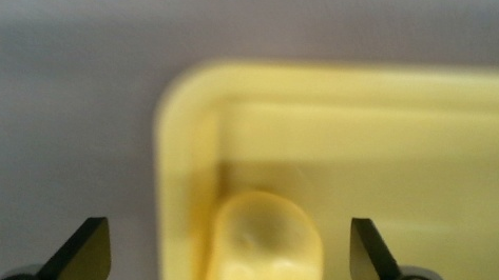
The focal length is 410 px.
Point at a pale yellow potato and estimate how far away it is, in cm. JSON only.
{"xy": [261, 264], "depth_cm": 20.0}
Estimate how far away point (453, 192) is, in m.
0.224
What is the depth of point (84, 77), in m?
0.229
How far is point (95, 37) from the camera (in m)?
0.224
